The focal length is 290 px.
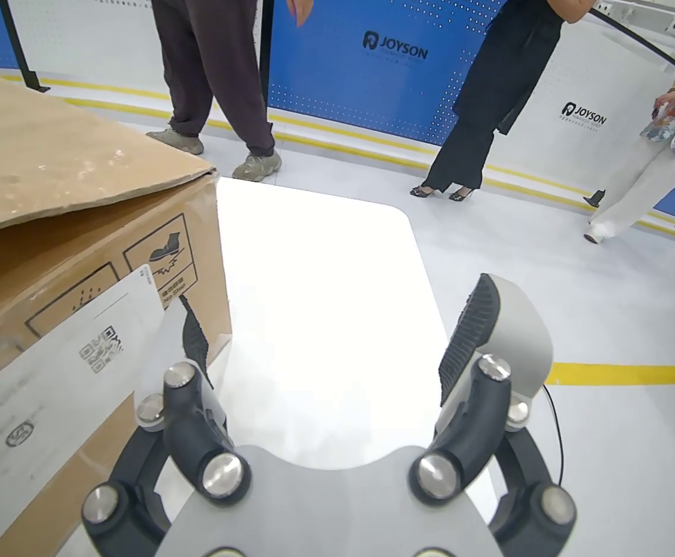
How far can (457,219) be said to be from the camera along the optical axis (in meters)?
1.630

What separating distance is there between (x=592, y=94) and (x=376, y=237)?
2.535 metres

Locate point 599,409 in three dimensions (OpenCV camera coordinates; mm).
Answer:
(956, 483, 996)

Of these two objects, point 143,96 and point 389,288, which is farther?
point 143,96

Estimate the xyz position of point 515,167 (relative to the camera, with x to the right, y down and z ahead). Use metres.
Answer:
(1.469, -0.903, 2.238)

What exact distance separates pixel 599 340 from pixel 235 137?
219.1 cm

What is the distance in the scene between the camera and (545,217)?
191.3cm

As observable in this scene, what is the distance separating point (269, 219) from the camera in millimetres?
388

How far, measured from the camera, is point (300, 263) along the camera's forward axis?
0.345m

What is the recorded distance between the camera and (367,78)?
68.03 inches

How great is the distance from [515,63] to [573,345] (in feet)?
3.966

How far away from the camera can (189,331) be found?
0.101 meters

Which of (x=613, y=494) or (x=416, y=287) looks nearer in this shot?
(x=416, y=287)

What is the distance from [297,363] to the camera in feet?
0.860

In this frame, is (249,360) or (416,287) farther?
(416,287)

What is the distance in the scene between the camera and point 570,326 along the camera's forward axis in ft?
4.111

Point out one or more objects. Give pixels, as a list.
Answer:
- box [60,202]

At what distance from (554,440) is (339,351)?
100.8cm
